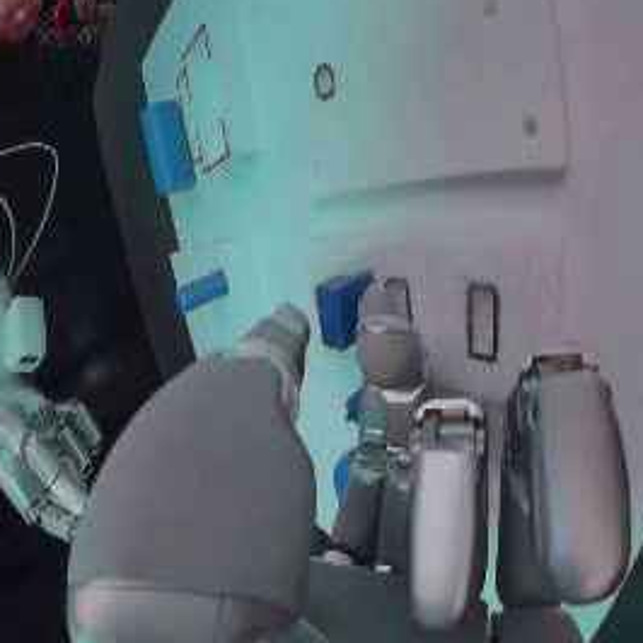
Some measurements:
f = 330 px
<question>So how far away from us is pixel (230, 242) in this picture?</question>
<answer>I'd say 233 mm.</answer>
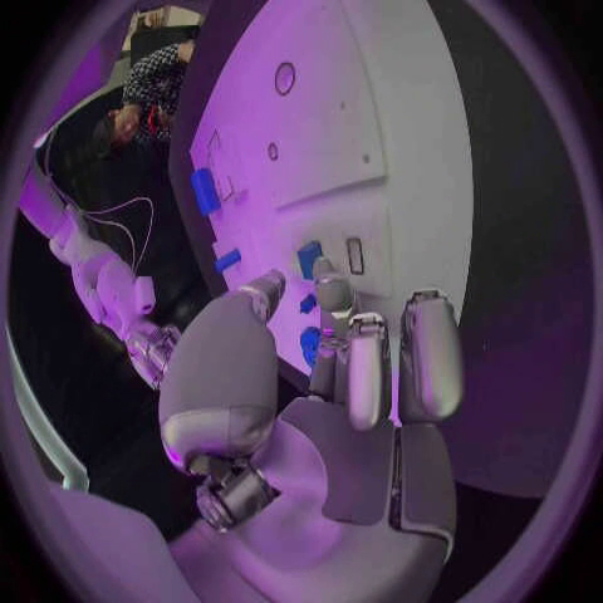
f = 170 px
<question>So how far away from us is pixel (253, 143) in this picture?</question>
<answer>I'd say 138 mm.</answer>
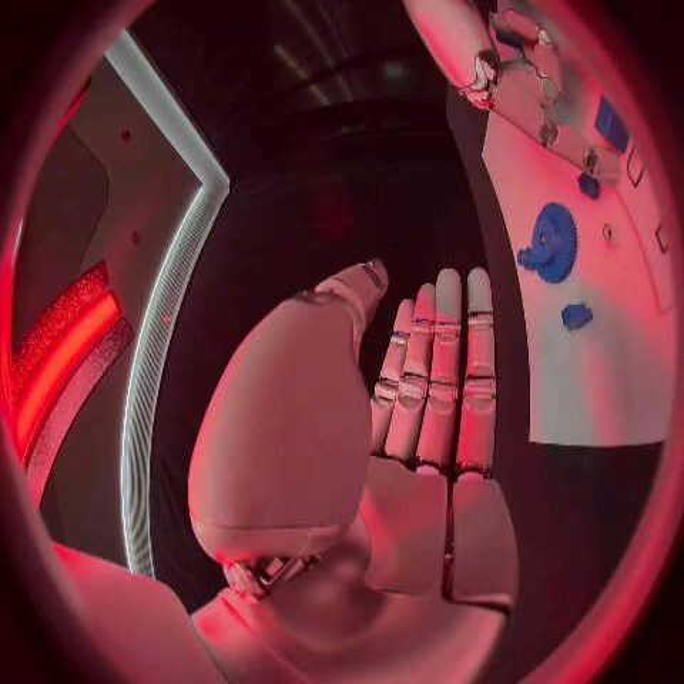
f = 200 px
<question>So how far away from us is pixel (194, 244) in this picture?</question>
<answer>I'd say 1196 mm.</answer>
